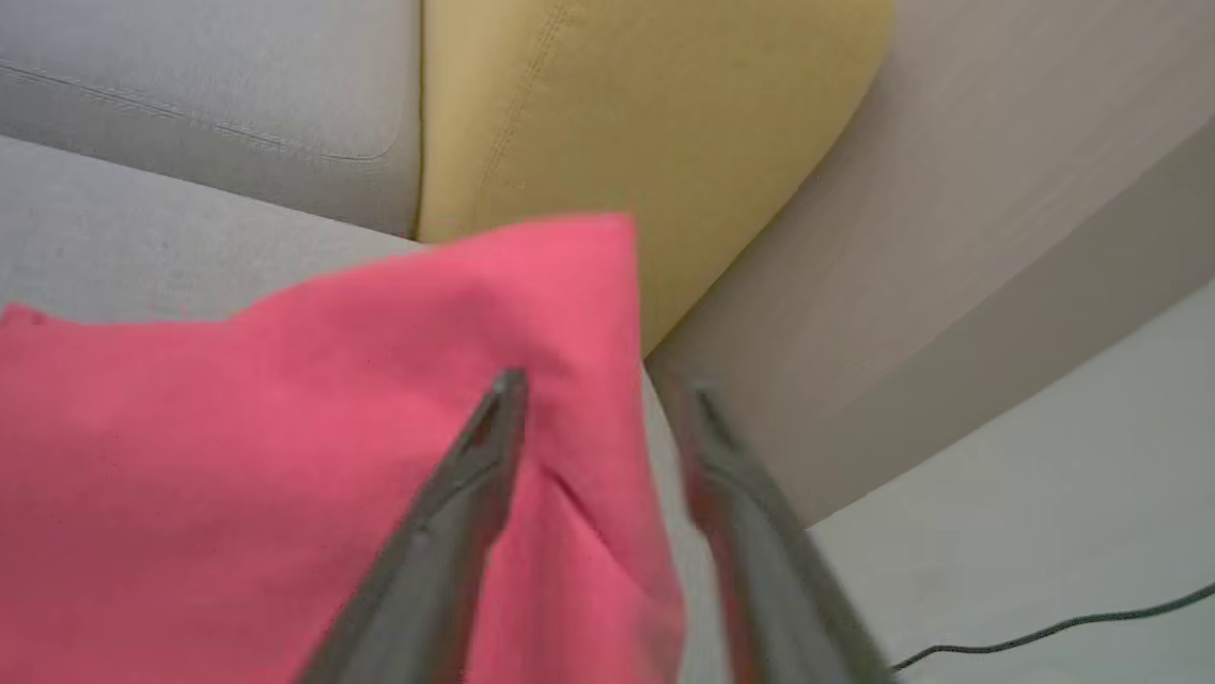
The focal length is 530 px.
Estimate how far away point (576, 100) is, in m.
0.385
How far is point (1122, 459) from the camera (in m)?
0.394
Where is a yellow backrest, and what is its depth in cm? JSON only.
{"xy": [635, 74], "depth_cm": 37.6}
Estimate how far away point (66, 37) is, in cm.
35.0
